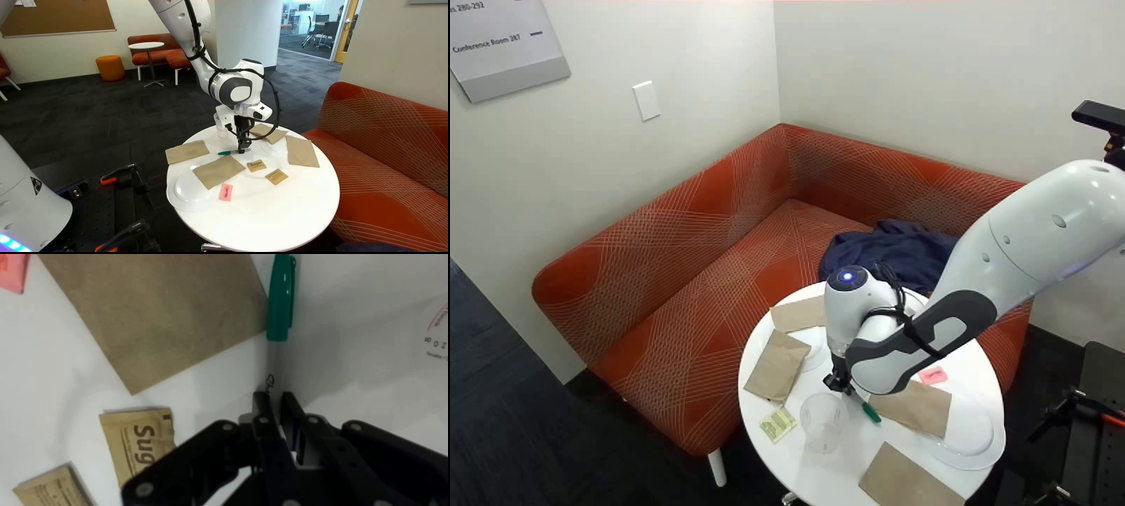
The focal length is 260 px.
What's the depth of the pen @ <278, 334> in this frame in centimeters? Digits only.
Answer: 14.8
What's the depth of the spot at <169, 399> in this frame in centimeters? Digits only.
Answer: 17.0
What's the depth of the spot at <395, 497> in this frame in centimeters? Digits only.
Answer: 7.3
